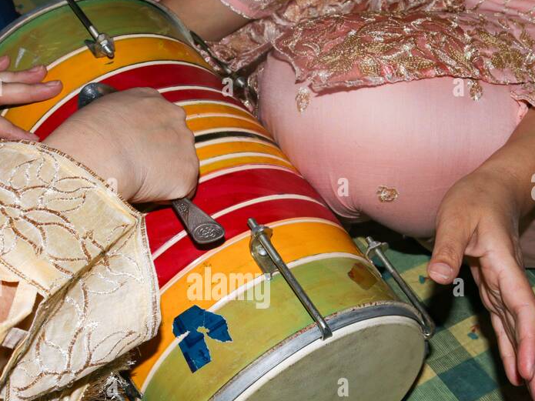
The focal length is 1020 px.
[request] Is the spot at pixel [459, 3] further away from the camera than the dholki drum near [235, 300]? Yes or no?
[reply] Yes
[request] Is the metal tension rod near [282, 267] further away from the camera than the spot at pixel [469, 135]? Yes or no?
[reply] No
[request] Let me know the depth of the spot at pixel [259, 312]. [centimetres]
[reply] Approx. 70.6 cm
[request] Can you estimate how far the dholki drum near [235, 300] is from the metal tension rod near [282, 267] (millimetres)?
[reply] Approx. 40 mm
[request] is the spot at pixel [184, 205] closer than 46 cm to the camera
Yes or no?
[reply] No
